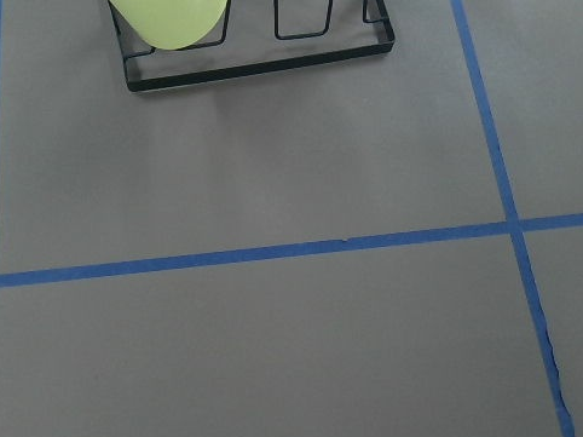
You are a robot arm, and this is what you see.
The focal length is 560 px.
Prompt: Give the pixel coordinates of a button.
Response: I'd need a view that shows the button, and this one doesn't.

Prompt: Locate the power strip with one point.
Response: I can't find the power strip in this picture.

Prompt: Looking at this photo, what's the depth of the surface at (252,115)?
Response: About 46.2 cm

